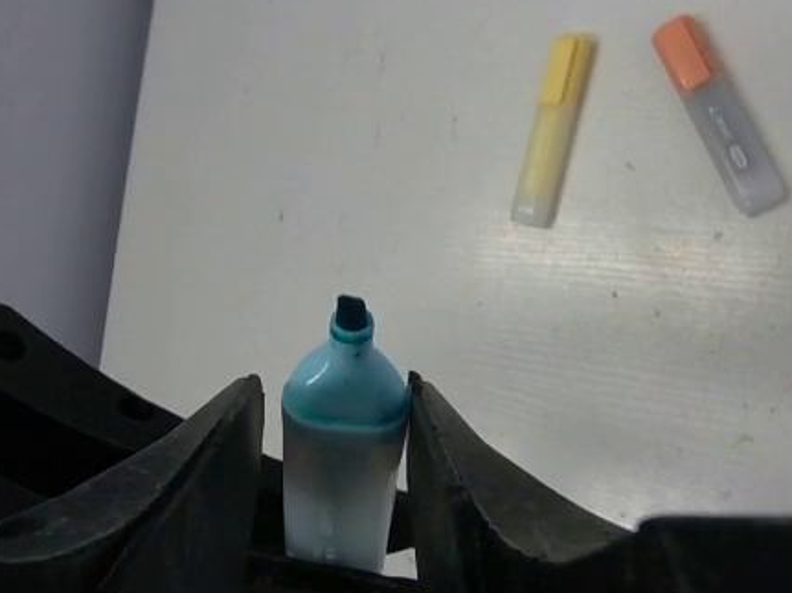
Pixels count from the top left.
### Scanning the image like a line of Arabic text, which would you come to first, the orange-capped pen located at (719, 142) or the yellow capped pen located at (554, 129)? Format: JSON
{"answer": "the orange-capped pen"}

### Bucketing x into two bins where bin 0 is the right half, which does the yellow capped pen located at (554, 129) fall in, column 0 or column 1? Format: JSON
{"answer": "column 0"}

